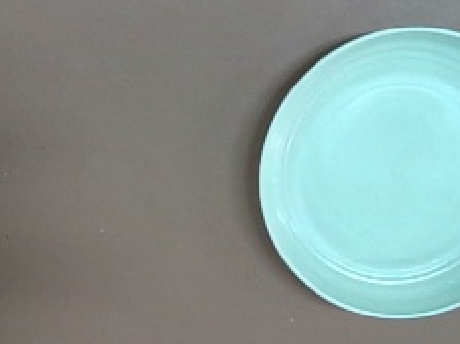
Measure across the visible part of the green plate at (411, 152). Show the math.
True span: about 19.8 cm
Opposite edges: (407, 28), (407, 317)
Apparent span = 317 - 28 = 289 px
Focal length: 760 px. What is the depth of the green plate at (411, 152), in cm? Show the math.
Distance from the camera = focal length * true span / apparent span = 760 * 19.8 / 289 = 52.1 cm
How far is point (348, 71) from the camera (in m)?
0.502
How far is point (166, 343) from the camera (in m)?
0.551
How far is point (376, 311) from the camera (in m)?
0.527
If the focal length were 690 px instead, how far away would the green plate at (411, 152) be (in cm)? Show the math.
Distance from the camera = focal length * true span / apparent span = 690 * 19.8 / 289 = 47.3 cm
